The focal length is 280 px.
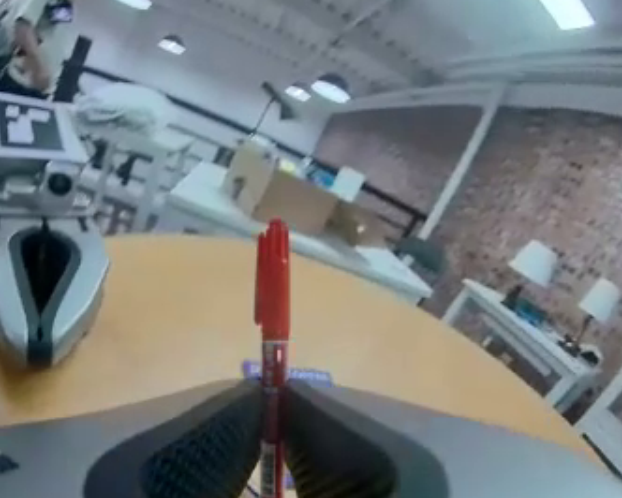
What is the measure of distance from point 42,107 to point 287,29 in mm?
5016

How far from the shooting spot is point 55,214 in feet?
0.482

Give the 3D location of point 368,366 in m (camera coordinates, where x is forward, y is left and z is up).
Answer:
(0.355, -0.076, -0.152)

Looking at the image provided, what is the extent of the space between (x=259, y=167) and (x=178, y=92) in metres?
4.867

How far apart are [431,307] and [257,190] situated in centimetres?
238.6

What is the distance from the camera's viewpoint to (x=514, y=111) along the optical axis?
6.889 feet

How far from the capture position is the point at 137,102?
37.22 inches

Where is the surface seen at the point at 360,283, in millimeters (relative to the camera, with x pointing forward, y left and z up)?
(636, -112, -78)

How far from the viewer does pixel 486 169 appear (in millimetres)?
2318

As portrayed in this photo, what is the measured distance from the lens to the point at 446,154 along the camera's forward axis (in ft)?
9.064

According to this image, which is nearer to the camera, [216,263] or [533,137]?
[216,263]

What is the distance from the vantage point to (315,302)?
448 millimetres

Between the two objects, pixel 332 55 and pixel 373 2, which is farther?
pixel 332 55

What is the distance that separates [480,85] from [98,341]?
3.399 m

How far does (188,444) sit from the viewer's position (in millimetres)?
72

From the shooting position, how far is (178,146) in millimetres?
1105

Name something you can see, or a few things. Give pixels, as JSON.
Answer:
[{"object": "red pen", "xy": [274, 321]}]
